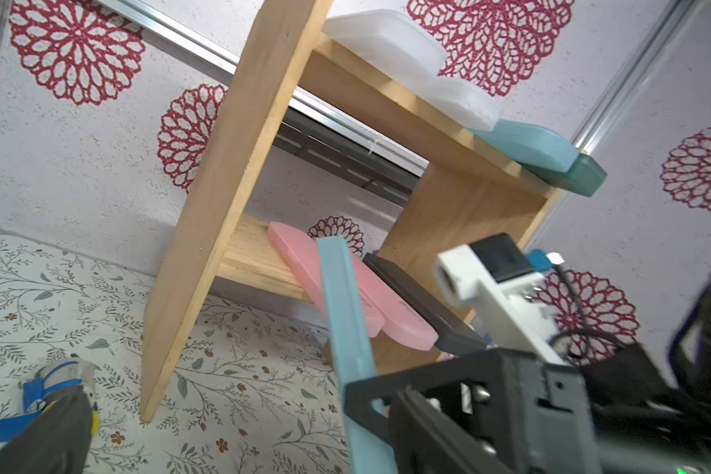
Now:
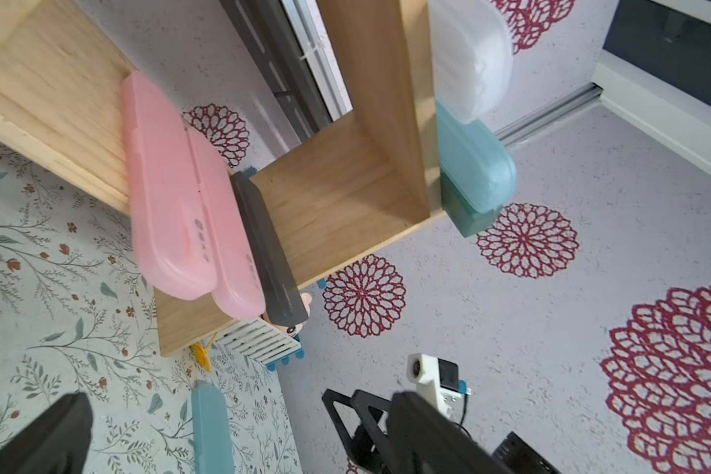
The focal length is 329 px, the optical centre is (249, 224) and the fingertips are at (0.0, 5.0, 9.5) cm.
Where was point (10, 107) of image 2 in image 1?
[236, 263]
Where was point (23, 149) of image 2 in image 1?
[247, 283]
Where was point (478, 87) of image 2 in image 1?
[475, 112]
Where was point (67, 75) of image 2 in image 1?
[244, 240]
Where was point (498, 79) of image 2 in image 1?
[484, 102]
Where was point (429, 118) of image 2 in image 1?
[472, 139]
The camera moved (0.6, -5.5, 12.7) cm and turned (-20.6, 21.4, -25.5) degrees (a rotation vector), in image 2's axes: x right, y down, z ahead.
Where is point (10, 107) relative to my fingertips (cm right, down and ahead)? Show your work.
Match in image 1: (236, 263)
Lens distortion: small
Without the rotation = (236, 263) rotated by (20.6, -21.4, 25.5) degrees = (116, 103)
Parallax in x = 116 - 10 = 106 px
Pixels from centre = 116 - 249 = -133 px
Depth = (focal length * move right - pixels from centre * move ahead) / parallax = (329 * 0.6 - (-133) * 12.7) / 106 = (197.4 - (-1689.1)) / 106 = 1886.5 / 106 = 17.8 cm
Right of the camera: about -12.9 cm
Down from the camera: about -5.9 cm
From the fingertips = (right, down, depth) - fingertips = (-12.9, -5.9, 17.8) - (0.0, 5.0, 9.5) = (-12.9, -10.9, 8.3) cm
Would closing now pinch that exact spot? no
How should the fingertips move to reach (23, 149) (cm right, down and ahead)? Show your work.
Match in image 1: (247, 283)
Lens distortion: small
Without the rotation = (247, 283) rotated by (20.6, -21.4, 25.5) degrees = (120, 129)
Parallax in x = 120 - 23 = 97 px
Pixels from centre = 120 - 249 = -129 px
Depth = (focal length * move right - pixels from centre * move ahead) / parallax = (329 * 0.6 - (-129) * 12.7) / 97 = (197.4 - (-1638.3)) / 97 = 1835.7 / 97 = 18.9 cm
Right of the camera: about -12.9 cm
Down from the camera: about -4.1 cm
From the fingertips = (right, down, depth) - fingertips = (-12.9, -4.1, 18.9) - (0.0, 5.0, 9.5) = (-12.9, -9.1, 9.4) cm
Would closing now pinch that exact spot? no
